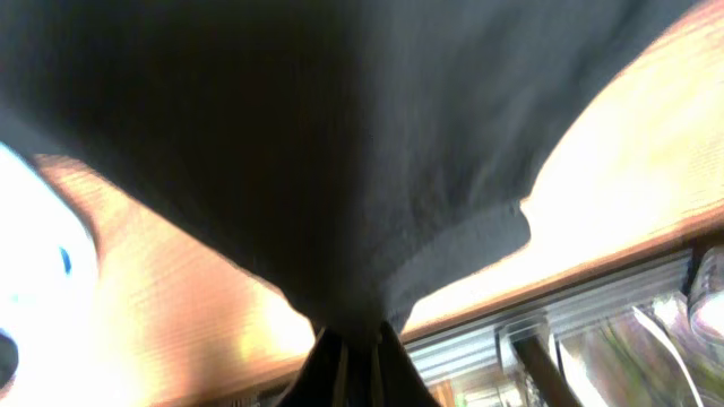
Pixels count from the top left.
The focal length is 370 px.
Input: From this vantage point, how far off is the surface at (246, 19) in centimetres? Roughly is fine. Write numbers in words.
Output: Seventeen centimetres
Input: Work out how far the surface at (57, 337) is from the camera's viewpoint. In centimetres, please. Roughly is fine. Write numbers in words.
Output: Twenty-five centimetres
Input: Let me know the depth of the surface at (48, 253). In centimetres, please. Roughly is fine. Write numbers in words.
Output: Twenty-one centimetres
